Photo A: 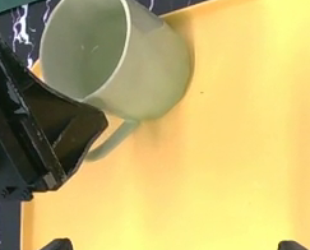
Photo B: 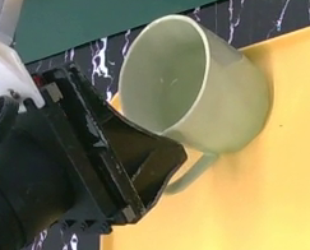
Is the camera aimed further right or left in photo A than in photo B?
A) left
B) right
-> B)
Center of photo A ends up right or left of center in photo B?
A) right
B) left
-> A)
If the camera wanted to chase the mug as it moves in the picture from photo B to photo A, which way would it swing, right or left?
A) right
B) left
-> B)
